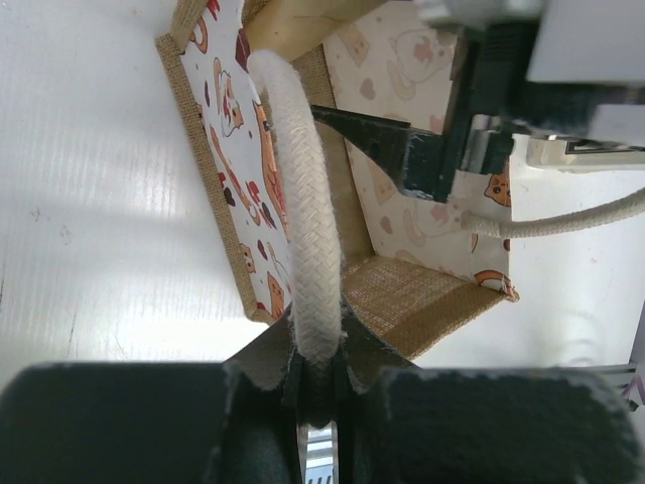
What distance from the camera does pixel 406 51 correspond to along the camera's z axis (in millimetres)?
250

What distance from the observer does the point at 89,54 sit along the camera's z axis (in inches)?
9.86

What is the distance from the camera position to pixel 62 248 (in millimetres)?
260

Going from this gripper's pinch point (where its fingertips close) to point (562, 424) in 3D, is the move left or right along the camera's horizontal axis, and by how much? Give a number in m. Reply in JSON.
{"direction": "right", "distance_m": 0.019}

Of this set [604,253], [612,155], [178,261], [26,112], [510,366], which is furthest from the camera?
[604,253]

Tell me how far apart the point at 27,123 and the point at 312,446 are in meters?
0.36

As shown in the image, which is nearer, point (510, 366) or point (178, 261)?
point (178, 261)

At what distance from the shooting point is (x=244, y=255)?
29.6cm

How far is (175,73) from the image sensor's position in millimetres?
269

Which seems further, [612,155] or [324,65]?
[612,155]

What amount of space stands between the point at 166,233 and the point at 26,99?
0.12 m

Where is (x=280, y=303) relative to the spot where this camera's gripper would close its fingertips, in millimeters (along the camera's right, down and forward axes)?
(-26, 17, 94)

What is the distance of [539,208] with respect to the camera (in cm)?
49.9

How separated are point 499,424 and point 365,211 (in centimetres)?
31.9

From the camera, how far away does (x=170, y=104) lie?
0.911 ft

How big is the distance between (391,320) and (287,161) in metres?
0.19

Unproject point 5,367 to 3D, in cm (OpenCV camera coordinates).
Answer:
(-20.7, 7.9, 25.5)

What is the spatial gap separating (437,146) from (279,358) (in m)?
0.09

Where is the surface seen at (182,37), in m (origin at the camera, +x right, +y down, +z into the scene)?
(-0.088, -0.130, 0.245)

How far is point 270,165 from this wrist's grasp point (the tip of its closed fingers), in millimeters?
65

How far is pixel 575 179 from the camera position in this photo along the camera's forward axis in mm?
528

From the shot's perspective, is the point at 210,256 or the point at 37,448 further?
the point at 210,256

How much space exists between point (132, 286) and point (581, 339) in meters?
0.63

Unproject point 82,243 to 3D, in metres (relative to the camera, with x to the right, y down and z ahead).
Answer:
(-0.163, -0.002, 0.265)

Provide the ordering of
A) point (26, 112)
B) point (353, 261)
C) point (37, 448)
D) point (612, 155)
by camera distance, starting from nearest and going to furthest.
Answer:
point (37, 448), point (26, 112), point (353, 261), point (612, 155)

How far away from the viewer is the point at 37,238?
0.25m

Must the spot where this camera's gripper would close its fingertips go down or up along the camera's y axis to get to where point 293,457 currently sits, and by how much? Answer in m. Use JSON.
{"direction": "down", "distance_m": 0.022}
